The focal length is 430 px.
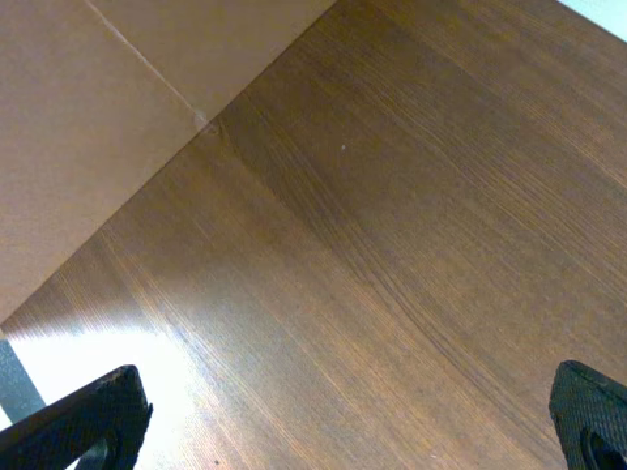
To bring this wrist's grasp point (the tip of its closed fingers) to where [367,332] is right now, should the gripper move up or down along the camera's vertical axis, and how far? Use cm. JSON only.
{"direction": "down", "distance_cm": 7.4}

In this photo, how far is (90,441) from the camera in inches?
3.17

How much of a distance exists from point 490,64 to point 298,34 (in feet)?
0.85

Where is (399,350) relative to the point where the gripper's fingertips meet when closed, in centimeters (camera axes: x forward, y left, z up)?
(35.8, -8.5, -9.1)

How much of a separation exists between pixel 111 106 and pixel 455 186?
390 millimetres

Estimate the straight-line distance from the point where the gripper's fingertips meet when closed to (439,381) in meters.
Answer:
0.38

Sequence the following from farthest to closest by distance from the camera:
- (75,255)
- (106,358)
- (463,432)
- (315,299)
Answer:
(75,255) > (106,358) > (315,299) > (463,432)

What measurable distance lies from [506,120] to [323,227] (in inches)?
9.93

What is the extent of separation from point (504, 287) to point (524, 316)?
3.5cm

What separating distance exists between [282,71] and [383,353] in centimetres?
39.2

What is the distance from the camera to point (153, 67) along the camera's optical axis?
0.48 metres

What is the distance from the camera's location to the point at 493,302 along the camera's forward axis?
43.8cm

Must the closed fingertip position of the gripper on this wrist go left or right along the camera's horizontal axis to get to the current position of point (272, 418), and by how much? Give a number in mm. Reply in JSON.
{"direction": "left", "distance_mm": 53}

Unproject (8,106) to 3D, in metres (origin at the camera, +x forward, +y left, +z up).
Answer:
(0.412, 0.276, 0.117)

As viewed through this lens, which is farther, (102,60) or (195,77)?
(195,77)

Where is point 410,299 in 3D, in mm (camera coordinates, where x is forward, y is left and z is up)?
(462, -108, -72)

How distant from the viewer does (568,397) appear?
0.277ft

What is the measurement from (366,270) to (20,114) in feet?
1.23

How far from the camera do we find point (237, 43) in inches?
20.80

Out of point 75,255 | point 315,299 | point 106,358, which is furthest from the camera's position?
point 75,255

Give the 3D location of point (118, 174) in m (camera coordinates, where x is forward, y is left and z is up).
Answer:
(0.551, 0.241, 0.076)

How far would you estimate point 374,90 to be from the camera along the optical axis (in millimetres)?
539

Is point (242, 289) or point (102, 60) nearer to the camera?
point (102, 60)

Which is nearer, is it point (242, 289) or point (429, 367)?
point (429, 367)

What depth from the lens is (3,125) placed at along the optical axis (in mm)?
421

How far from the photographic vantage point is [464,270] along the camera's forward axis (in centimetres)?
45.4

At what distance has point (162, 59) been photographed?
0.48m
